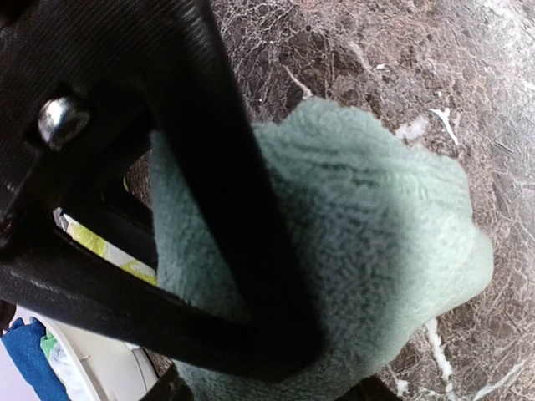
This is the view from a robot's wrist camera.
* **tool tip to the towel at (393, 251):** 2.6 inches.
